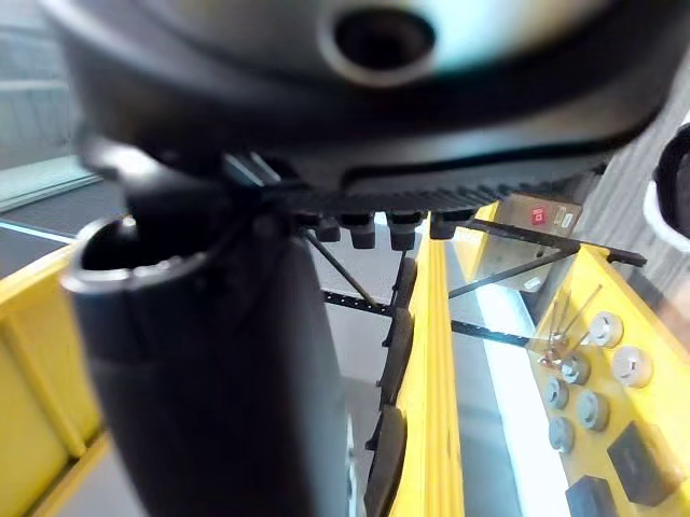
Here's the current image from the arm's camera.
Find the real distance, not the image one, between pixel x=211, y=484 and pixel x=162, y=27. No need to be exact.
71 mm
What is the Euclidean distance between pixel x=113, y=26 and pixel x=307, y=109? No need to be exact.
26 mm
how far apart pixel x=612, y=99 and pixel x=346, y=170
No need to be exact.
38 mm
